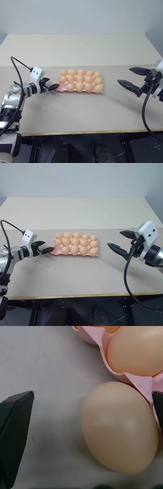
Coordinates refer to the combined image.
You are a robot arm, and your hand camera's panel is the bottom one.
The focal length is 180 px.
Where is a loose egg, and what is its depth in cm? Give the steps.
Position in the image: (120, 426)
Opposite edges: (104, 383), (135, 473)
Size in pixels = √((135 - 104)² + (473 - 383)²) = 95 px
True size ≈ 4.6 cm
Distance from the camera = focal length · true size / size in pixels = 180 · 4.6 / 95 = 8.7 cm
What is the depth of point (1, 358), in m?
0.137
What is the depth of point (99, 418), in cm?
8.3
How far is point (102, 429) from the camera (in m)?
0.083
